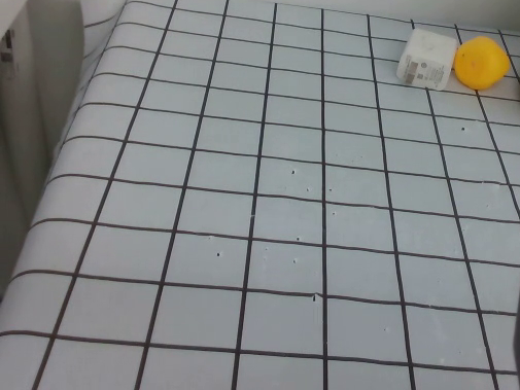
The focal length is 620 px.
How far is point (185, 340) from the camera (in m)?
0.361
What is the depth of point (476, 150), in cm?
54.4
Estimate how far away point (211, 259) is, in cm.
40.8
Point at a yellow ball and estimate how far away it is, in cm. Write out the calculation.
Location: (481, 63)
Opposite edges: (461, 81), (497, 45)
Size in pixels = √((497 - 461)² + (81 - 45)²) = 51 px
Real size ≈ 4.8 cm
Depth = focal length · real size / size in pixels = 620 · 4.8 / 51 = 58.4 cm
